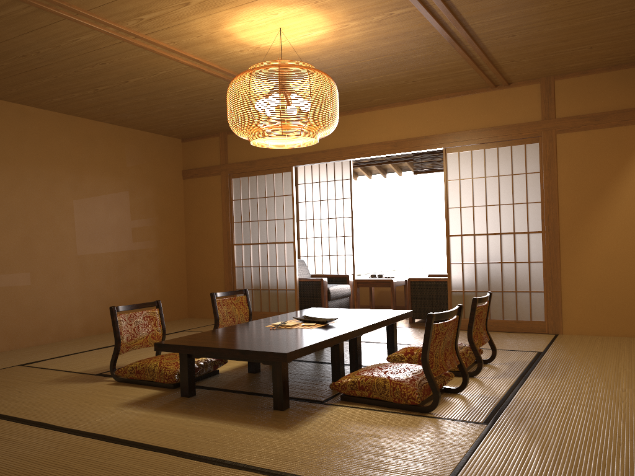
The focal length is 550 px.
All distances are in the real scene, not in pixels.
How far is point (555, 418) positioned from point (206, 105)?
15.2ft

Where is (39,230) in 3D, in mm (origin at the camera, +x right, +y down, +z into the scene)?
(-2931, -191, 5794)

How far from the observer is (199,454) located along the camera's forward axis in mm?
2495

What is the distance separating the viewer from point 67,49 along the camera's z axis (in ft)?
13.8

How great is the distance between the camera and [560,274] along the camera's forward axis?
5.31 meters

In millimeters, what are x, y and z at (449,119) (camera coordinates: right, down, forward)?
(1402, -1367, 5821)

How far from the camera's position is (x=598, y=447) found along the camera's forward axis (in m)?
2.42

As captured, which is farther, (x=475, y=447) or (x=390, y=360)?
(x=390, y=360)

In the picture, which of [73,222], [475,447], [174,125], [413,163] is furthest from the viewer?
[413,163]

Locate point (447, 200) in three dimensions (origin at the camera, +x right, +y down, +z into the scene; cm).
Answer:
(139, -52, 588)

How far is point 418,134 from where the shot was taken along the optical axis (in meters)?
5.99

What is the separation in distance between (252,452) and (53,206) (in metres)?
4.50

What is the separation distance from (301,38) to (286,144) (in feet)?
2.61

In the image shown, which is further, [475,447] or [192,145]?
[192,145]

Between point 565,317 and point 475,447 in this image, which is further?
point 565,317

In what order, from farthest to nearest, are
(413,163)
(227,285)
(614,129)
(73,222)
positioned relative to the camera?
1. (413,163)
2. (227,285)
3. (73,222)
4. (614,129)

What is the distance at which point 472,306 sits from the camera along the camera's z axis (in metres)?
3.73

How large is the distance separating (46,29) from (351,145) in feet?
11.3

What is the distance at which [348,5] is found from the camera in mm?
3598

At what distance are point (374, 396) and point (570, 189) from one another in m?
3.29

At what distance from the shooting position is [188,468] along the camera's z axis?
2.34m

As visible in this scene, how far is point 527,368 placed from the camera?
3.95 metres

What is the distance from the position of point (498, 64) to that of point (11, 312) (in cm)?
525
